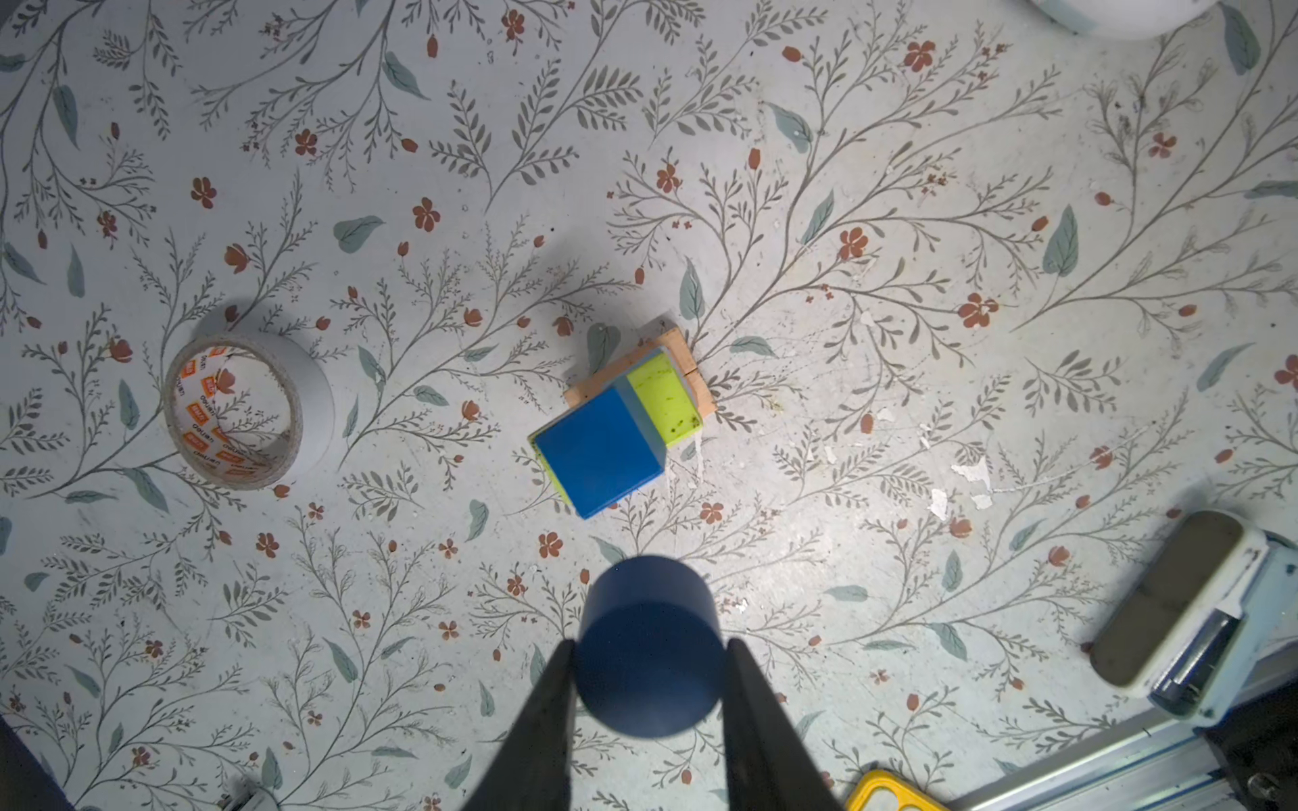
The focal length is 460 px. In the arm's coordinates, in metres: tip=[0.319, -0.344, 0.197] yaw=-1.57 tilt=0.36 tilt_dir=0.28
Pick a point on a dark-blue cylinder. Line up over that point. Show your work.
Dark-blue cylinder: at (651, 654)
Going straight down, the gripper lands at: (645, 669)
Error right in the image: about 0.001 m
Error up in the image: about 0.007 m
Image right, in the arm's axes = (cos(yaw), sin(yaw)) = (cos(-1.57), sin(-1.57)) = (0.001, -1.000)
Image up, in the arm's axes = (-sin(yaw), cos(yaw)) = (1.000, 0.001)
Move = error right * image right + error up * image up = 0.001 * (0.001, -1.000) + 0.007 * (1.000, 0.001) = (0.007, -0.001) m
Goal = tip + move = (0.319, -0.344) + (0.007, -0.001) = (0.326, -0.345) m
Distance to move = sqrt(0.007^2 + (-0.001)^2) = 0.007 m
Already lined up (within 0.02 m)? 0.007 < 0.02, so yes
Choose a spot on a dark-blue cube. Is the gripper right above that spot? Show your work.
Dark-blue cube: at (602, 446)
Going straight down, the gripper lands at: (645, 669)
Error right in the image: about -0.018 m
Error up in the image: about 0.034 m
Image right, in the arm's axes = (cos(yaw), sin(yaw)) = (cos(-1.57), sin(-1.57)) = (0.001, -1.000)
Image up, in the arm's axes = (-sin(yaw), cos(yaw)) = (1.000, 0.001)
Move = error right * image right + error up * image up = -0.018 * (0.001, -1.000) + 0.034 * (1.000, 0.001) = (0.034, 0.018) m
Goal = tip + move = (0.319, -0.344) + (0.034, 0.018) = (0.353, -0.326) m
Distance to move = sqrt(0.034^2 + 0.018^2) = 0.038 m
Lined up (within 0.02 m)? 0.038 >= 0.02, so no
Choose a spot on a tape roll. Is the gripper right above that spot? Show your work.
Tape roll: at (250, 398)
Going straight down, the gripper lands at: (645, 669)
Error right in the image: about -0.277 m
Error up in the image: about 0.032 m
Image right, in the arm's axes = (cos(yaw), sin(yaw)) = (cos(-1.57), sin(-1.57)) = (0.001, -1.000)
Image up, in the arm's axes = (-sin(yaw), cos(yaw)) = (1.000, 0.001)
Move = error right * image right + error up * image up = -0.277 * (0.001, -1.000) + 0.032 * (1.000, 0.001) = (0.032, 0.277) m
Goal = tip + move = (0.319, -0.344) + (0.032, 0.277) = (0.351, -0.067) m
Distance to move = sqrt(0.032^2 + 0.277^2) = 0.279 m
Lined up (within 0.02 m)? 0.279 >= 0.02, so no
